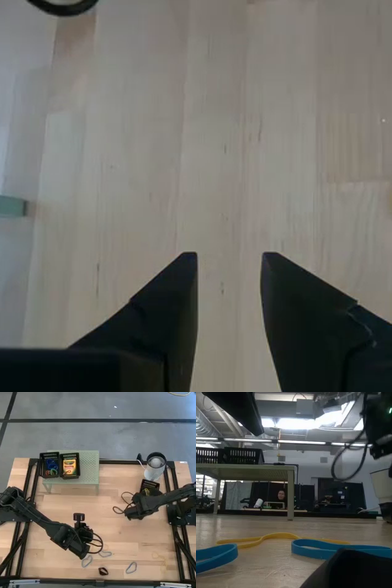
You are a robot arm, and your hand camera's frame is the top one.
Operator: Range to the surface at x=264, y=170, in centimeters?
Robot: 26 centimeters
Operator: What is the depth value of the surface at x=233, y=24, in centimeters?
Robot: 29 centimeters
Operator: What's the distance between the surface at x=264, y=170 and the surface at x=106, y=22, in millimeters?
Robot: 199 millimeters
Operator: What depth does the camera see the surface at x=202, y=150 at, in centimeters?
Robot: 28 centimeters
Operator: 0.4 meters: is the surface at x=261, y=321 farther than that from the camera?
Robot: no
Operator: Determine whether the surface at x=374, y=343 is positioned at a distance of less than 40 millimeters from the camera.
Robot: no
